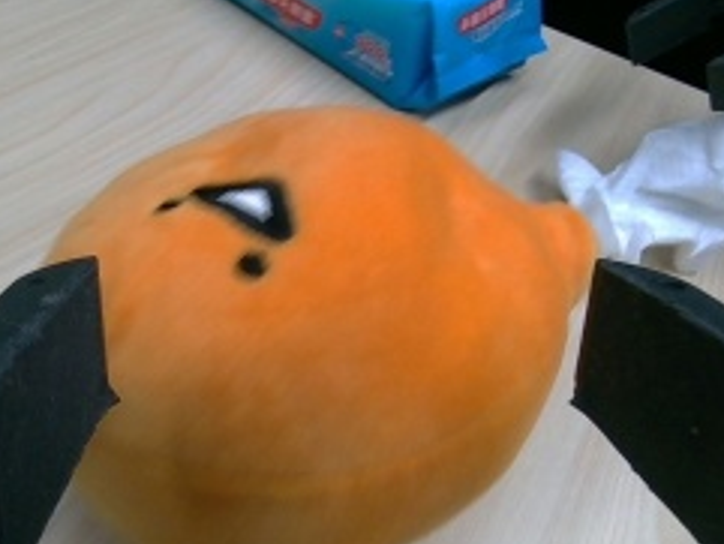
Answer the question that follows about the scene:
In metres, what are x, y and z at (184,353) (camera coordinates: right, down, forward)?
(-0.032, 0.015, 0.117)

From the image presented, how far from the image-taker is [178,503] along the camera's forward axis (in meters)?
0.12

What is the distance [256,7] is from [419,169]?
0.973ft

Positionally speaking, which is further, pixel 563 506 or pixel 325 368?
pixel 563 506

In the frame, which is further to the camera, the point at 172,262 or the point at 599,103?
the point at 599,103

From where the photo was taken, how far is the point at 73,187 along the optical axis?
0.27 metres

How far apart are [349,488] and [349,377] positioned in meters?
0.02

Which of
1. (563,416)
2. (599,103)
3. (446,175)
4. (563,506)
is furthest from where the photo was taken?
(599,103)

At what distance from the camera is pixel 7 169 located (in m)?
0.27

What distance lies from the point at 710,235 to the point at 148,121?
10.36 inches

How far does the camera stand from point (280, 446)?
11.9cm

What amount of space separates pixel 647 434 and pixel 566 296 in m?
0.08

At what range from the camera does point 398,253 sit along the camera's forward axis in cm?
13.1

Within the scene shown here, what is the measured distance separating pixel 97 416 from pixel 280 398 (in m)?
0.04

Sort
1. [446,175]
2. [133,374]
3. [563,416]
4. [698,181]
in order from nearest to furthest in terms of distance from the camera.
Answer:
[133,374]
[446,175]
[563,416]
[698,181]

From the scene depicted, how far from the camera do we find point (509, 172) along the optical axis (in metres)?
0.35

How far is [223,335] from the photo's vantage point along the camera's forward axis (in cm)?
11.7

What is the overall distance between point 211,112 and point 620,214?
198 millimetres

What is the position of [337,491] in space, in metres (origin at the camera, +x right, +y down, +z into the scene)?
(-0.005, 0.041, 0.124)

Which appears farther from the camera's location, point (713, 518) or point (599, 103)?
point (599, 103)

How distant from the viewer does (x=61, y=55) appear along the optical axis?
334 millimetres

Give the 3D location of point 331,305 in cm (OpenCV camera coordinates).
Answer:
(-0.6, 0.6, 12.2)

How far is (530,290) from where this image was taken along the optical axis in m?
0.15
